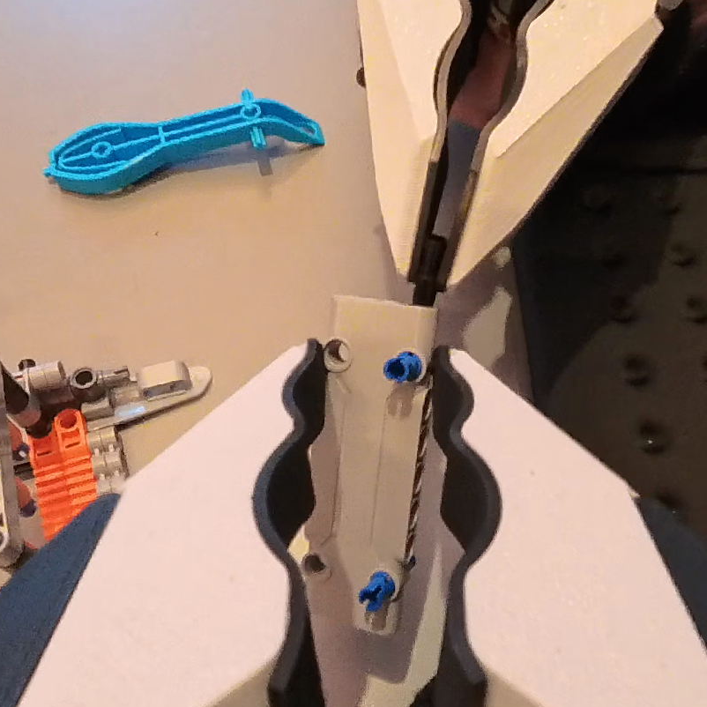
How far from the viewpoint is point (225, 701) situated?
6.5 cm

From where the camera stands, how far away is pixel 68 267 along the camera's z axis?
248 millimetres

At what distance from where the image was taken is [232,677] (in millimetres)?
67

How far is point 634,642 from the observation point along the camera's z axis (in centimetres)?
6.9

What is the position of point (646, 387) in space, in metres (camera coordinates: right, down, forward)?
(0.085, 0.011, 0.202)

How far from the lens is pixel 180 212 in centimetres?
26.1

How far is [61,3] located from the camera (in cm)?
31.9

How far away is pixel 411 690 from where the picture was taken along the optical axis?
177 millimetres

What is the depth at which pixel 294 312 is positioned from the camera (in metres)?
0.239

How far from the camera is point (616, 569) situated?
79mm
